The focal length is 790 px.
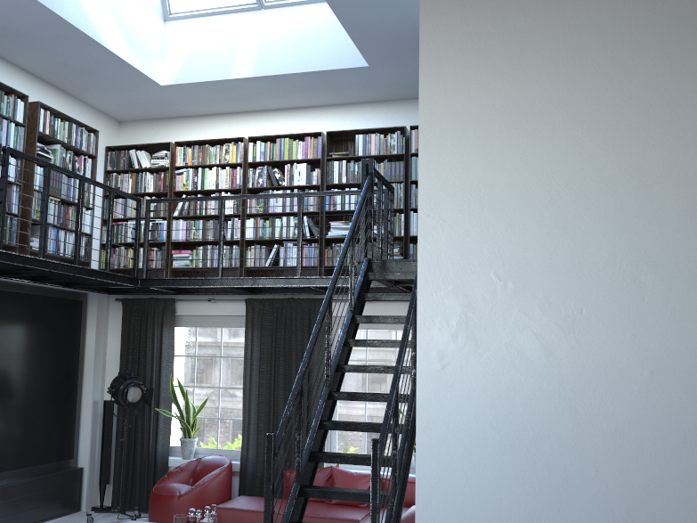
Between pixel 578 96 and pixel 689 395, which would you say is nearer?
pixel 689 395

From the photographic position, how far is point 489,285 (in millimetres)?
3448

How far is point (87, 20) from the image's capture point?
6850 mm

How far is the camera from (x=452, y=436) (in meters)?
3.41

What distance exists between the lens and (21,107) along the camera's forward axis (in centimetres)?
729

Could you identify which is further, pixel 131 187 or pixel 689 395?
pixel 131 187

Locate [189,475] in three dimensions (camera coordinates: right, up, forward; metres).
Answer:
(-1.67, -2.24, 8.18)

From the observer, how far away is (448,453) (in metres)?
3.41

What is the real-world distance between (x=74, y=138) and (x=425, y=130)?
18.1 feet

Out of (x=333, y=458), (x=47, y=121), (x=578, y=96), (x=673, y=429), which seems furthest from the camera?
(x=47, y=121)

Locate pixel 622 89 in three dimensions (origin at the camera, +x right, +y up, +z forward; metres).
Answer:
(1.16, 0.73, 3.41)

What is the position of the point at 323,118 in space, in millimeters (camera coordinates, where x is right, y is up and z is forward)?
(-278, 1577, 8729)

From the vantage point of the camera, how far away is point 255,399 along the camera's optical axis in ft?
27.6

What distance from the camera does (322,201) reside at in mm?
8378

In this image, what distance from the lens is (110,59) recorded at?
741 centimetres

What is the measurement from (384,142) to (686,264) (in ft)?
17.1

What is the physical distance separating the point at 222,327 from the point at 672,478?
6306 millimetres

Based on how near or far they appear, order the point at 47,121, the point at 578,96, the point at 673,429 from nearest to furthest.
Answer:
1. the point at 673,429
2. the point at 578,96
3. the point at 47,121

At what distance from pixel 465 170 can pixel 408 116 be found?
5.07m

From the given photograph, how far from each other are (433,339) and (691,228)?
114 cm

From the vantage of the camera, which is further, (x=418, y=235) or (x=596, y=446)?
(x=418, y=235)

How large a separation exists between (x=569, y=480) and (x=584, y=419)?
257 millimetres

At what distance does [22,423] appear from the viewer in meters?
7.80
